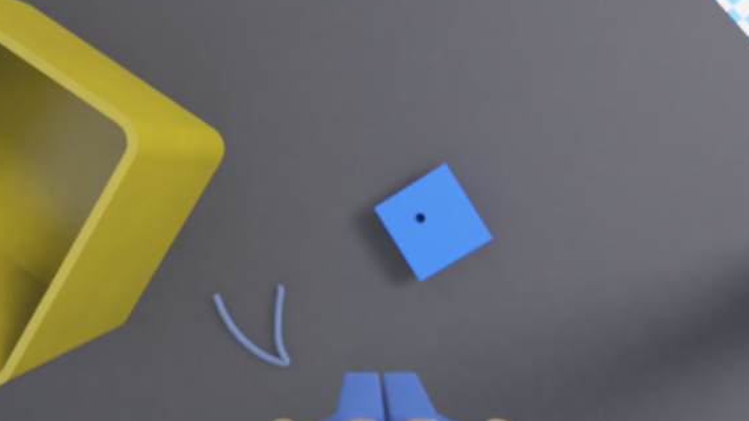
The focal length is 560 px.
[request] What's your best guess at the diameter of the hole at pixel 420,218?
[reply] 8 millimeters
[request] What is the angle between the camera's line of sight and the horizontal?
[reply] 82 deg
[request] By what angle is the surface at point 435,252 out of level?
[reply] 0 deg
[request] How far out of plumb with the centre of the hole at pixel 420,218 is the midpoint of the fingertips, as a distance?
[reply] 23 millimeters
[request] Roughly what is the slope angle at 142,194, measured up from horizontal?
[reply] 90 deg
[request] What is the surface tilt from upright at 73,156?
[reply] 90 deg
